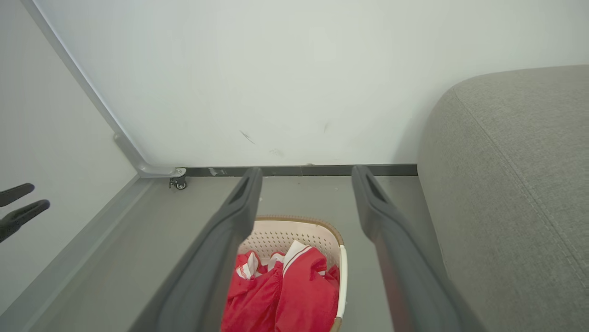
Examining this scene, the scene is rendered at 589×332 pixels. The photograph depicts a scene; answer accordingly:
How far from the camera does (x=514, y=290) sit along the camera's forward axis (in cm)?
20.8

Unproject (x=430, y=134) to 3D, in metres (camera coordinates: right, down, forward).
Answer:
(0.277, -0.060, 0.458)

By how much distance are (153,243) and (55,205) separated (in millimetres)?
288

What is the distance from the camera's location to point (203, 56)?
58.3 cm

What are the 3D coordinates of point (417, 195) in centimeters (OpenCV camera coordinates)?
(35.3, 9.0, 64.4)

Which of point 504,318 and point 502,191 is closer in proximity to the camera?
point 504,318

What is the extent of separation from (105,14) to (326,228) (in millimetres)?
762

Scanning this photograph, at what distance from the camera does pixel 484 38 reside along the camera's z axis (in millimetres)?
424

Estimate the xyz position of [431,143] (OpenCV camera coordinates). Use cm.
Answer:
(27.4, -4.1, 44.9)

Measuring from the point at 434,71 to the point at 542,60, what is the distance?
0.201m

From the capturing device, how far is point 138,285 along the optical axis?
59.3 centimetres

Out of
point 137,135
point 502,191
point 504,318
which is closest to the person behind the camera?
point 504,318

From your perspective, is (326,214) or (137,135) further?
(137,135)

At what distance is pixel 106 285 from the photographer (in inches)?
23.98

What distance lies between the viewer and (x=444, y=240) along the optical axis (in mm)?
371

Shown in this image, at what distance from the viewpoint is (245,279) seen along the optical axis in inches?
18.22

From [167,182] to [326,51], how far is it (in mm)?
804

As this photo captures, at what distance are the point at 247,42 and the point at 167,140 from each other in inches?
19.61

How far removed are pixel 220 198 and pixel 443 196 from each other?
671mm

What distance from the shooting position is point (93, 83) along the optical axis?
2.307 feet

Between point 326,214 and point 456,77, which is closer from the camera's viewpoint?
point 456,77

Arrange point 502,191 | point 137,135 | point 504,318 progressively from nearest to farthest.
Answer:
1. point 504,318
2. point 502,191
3. point 137,135

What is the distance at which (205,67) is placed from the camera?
23.65 inches
